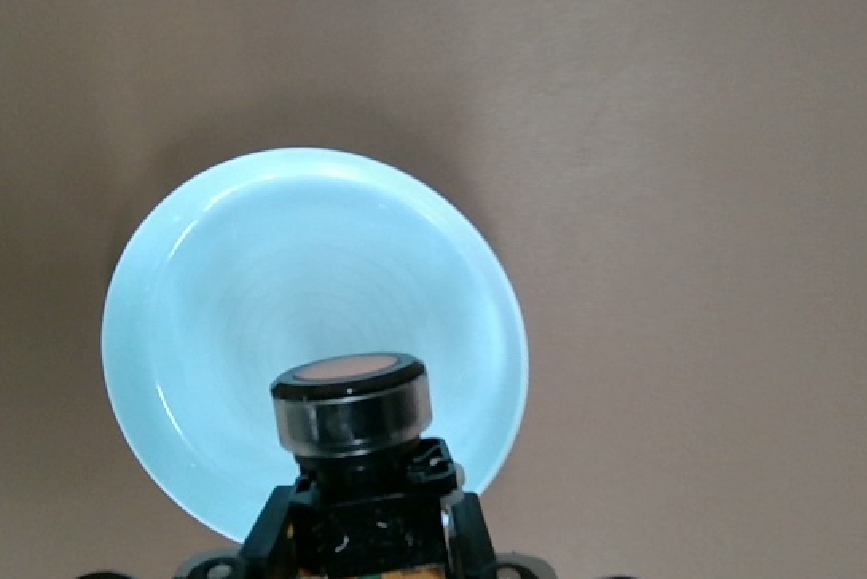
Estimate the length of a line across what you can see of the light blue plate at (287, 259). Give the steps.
Physical size ≈ 18.1 cm
Edge pixels: (106, 374), (512, 293)
Size in pixels = √((512 − 106)² + (374 − 293)²) = 414 px
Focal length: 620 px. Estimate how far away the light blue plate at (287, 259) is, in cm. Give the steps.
Distance = focal length × physical size / size in pixels = 620 × 18.1 / 414 = 27.1 cm
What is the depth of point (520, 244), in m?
0.265
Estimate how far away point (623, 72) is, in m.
0.246
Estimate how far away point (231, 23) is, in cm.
25.1
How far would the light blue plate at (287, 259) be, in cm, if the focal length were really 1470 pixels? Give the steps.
Distance = focal length × physical size / size in pixels = 1470 × 18.1 / 414 = 64.3 cm
